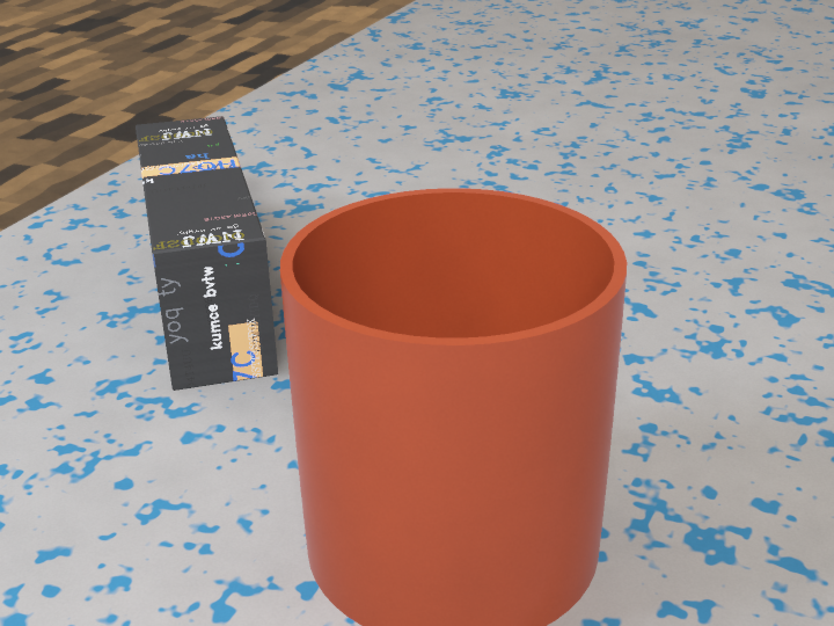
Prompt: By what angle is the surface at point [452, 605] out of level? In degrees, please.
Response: About 89°.

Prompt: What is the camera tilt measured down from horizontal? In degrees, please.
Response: About 30°.

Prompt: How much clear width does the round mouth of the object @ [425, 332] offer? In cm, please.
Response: About 8.5 centimetres.

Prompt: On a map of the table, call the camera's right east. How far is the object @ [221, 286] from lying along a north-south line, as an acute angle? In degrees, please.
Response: About 14°.

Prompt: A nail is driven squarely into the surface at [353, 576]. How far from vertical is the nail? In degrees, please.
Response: About 89°.

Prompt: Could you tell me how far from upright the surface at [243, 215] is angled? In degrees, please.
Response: About 90°.

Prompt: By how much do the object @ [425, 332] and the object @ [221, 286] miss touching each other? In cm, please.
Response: About 6.9 centimetres.

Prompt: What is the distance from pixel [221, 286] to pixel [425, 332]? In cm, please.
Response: About 8.9 centimetres.

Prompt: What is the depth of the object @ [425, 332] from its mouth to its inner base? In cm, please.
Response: About 9.6 centimetres.

